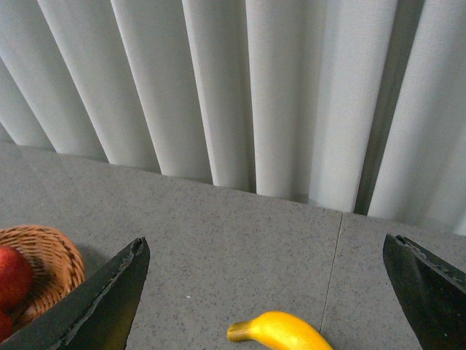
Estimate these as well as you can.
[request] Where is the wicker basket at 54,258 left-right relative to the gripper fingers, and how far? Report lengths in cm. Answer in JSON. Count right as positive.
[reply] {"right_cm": -23.2}
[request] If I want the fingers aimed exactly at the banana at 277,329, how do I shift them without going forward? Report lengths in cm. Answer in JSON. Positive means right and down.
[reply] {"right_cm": 3.4, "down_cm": 19.5}
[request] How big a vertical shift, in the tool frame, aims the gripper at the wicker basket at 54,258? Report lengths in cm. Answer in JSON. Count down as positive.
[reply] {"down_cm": 19.6}
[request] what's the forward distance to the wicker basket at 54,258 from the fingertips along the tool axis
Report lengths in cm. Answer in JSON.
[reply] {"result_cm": 18.4}
